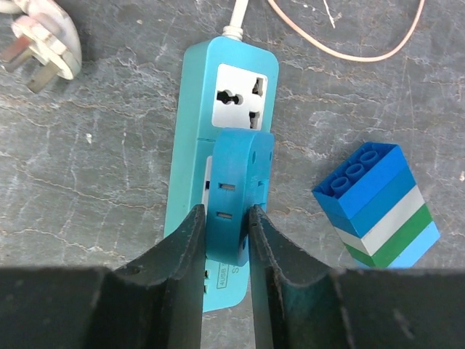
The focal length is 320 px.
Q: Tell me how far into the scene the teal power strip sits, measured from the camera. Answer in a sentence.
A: Relative to the camera, the teal power strip sits at a depth of 16.2 centimeters.
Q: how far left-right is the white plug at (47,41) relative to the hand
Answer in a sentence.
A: For the fingers to line up with the white plug at (47,41), the hand should shift 8.3 centimeters left.
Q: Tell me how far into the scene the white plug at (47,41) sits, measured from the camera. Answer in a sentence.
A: Along the camera's viewing axis, the white plug at (47,41) is 14.4 centimeters out.
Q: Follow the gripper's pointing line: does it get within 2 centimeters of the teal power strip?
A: No
